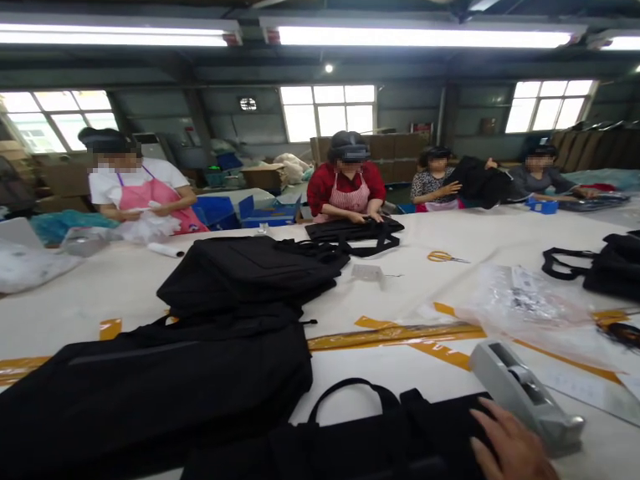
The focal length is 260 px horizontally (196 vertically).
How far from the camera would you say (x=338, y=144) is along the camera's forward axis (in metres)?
1.18

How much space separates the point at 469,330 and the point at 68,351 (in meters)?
1.02

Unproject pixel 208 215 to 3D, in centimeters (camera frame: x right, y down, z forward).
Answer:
(-119.4, -36.1, 295.4)

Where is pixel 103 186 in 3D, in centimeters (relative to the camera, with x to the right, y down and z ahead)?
(-126.7, -42.7, 167.5)

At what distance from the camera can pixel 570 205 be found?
1.67 m

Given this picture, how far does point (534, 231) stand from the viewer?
4.387 feet

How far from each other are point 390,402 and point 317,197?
1224 mm

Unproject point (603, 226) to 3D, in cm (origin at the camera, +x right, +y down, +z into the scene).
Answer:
(171.1, -10.9, 137.6)

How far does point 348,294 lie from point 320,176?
2.948ft

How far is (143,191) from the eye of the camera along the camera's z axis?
1.61 m

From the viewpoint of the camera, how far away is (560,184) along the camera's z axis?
1990mm

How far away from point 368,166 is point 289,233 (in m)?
0.69

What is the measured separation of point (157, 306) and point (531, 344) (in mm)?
1219

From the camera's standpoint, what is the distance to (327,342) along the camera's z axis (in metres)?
0.73

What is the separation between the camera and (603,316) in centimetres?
71.2

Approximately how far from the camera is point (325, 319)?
0.81 meters

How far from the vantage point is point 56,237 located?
3634 millimetres
